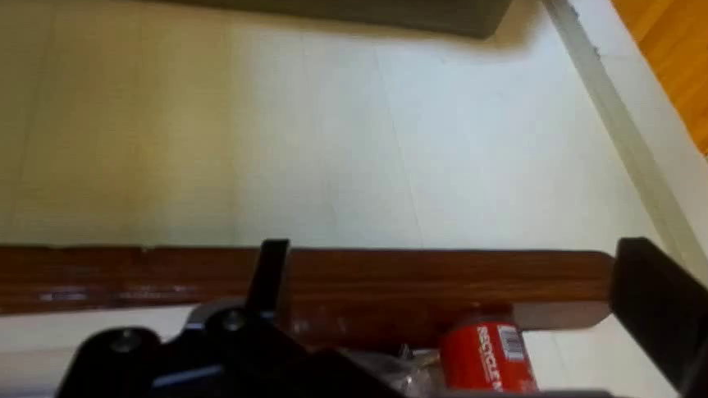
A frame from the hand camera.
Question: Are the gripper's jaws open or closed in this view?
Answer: Open, spread apart

Question: Please tell me whether point (184,258) or point (496,98) is farther from the camera.
Answer: Point (496,98)

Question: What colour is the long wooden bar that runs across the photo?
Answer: The long wooden bar is reddish-brown.

Question: Estimate how far from the lens the red can @ (486,356) is. I need it in centimeters. Write numbers in words.
Answer: Forty-three centimetres

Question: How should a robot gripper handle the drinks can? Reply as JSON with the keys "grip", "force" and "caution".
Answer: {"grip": "close the jaws around opposite sides of the can's body", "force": "light to moderate", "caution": "thin metal walls can dent if squeezed hard, and the nearby wooden bar should not be bumped"}

